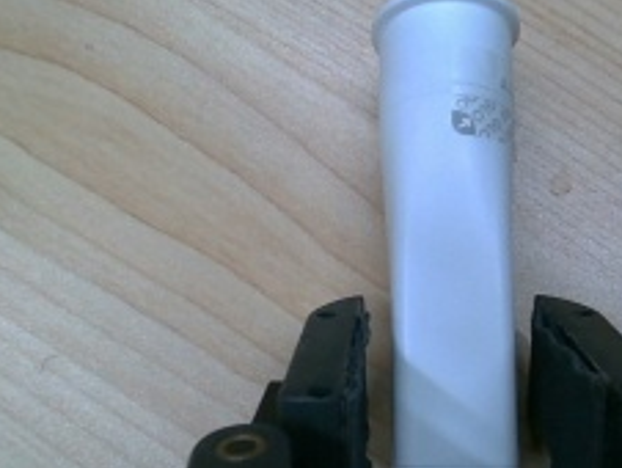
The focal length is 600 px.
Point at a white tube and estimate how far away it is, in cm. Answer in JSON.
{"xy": [449, 249], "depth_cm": 9.3}
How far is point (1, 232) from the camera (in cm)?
11.6
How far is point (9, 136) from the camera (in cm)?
11.9
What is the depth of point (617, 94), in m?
0.122
